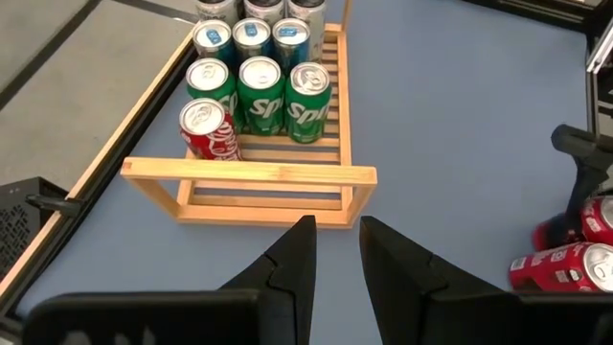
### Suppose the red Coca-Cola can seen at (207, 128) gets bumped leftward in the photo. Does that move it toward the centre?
no

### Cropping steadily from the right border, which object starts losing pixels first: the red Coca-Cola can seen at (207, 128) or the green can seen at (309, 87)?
the green can

